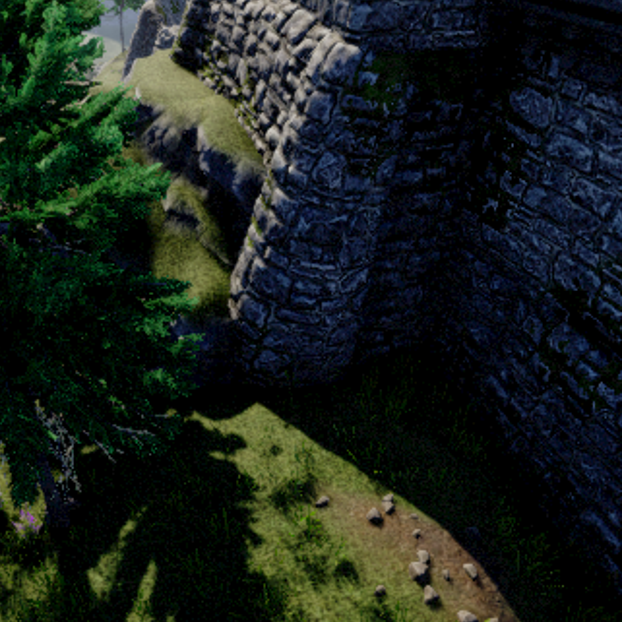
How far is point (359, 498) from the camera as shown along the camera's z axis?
504 inches

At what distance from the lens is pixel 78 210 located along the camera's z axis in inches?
337

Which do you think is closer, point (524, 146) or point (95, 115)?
point (95, 115)

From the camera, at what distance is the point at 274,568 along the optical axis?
37.8 feet

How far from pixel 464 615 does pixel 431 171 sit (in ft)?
30.4

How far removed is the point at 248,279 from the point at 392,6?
6.77 m

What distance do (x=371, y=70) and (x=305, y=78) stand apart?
1569mm

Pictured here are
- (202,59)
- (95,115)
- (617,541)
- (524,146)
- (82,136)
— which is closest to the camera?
(82,136)

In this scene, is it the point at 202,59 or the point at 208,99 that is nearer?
the point at 208,99

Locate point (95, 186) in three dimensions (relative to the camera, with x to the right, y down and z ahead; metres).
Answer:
(-3.13, -1.81, 8.54)

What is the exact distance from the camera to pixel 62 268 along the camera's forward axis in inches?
297

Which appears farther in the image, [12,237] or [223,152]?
[223,152]

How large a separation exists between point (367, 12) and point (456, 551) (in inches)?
418

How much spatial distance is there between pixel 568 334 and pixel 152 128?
12.6m

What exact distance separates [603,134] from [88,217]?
9667 mm

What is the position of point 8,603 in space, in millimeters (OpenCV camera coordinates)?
(-5529, 5267, 11086)

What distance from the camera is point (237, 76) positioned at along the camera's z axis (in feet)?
56.2

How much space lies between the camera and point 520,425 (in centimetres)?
1509

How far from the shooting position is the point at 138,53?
46907mm

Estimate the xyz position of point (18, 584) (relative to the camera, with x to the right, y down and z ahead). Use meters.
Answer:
(-5.50, 5.05, 11.38)

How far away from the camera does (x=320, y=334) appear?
14.9 metres

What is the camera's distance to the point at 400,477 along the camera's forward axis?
43.6ft

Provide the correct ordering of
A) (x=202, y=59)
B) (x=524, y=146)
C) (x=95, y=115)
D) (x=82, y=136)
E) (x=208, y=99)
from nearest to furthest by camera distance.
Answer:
1. (x=82, y=136)
2. (x=95, y=115)
3. (x=524, y=146)
4. (x=208, y=99)
5. (x=202, y=59)
